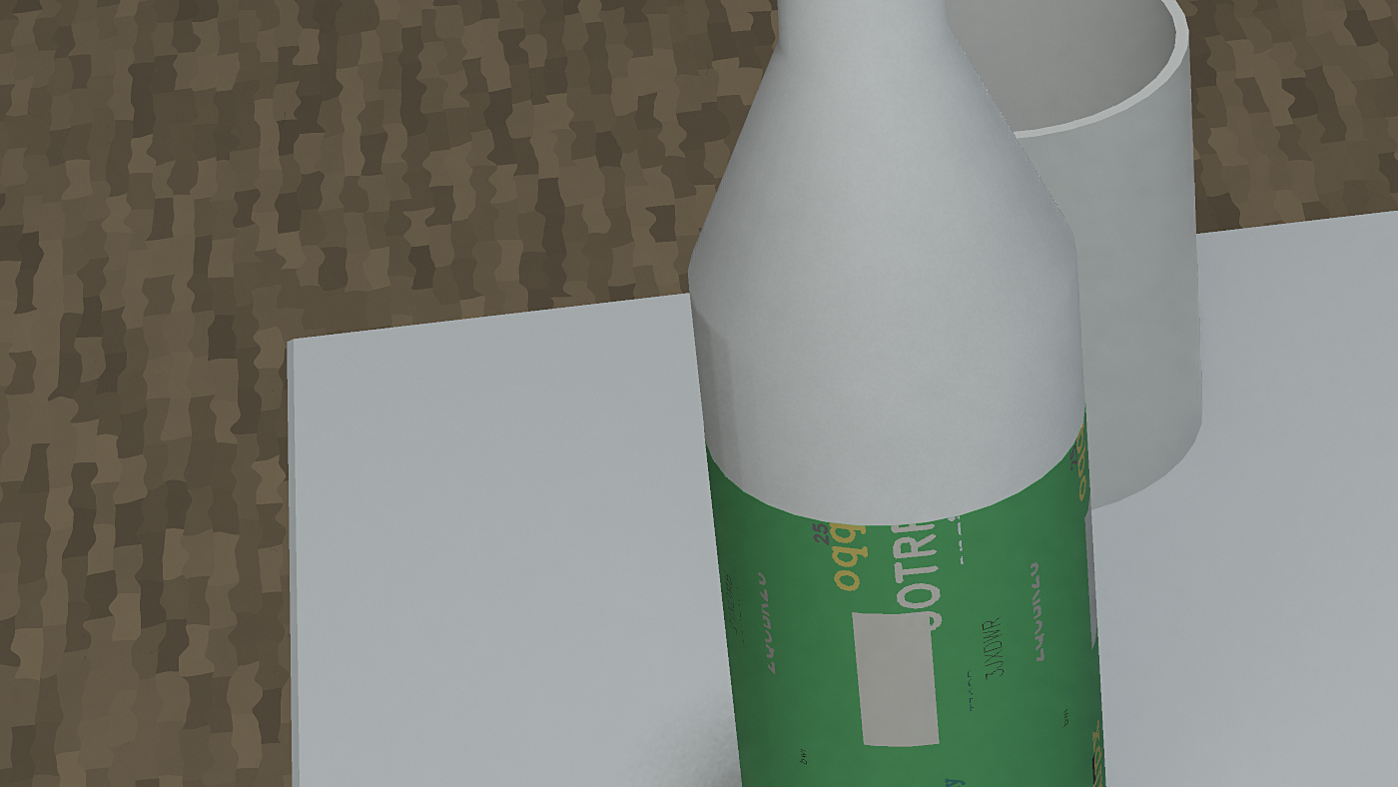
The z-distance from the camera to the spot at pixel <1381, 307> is 126 centimetres.
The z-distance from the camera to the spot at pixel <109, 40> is 330 centimetres.
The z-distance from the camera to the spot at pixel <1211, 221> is 300 centimetres.
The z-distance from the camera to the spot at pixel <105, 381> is 296 centimetres.
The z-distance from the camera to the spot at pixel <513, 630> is 118 centimetres.
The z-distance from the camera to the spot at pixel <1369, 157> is 304 centimetres.
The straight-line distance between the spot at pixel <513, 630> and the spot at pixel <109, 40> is 217 centimetres.
